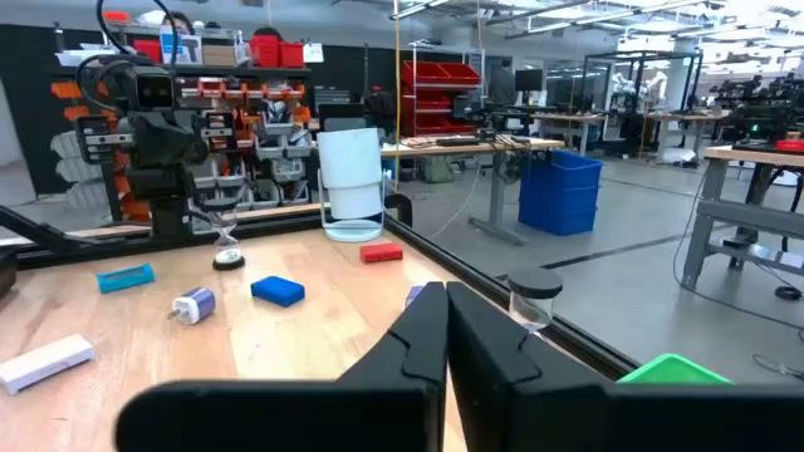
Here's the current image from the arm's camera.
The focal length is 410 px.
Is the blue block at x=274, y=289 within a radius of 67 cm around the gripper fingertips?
yes
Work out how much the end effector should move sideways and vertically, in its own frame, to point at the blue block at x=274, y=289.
17.3 cm to the left and 19.4 cm down
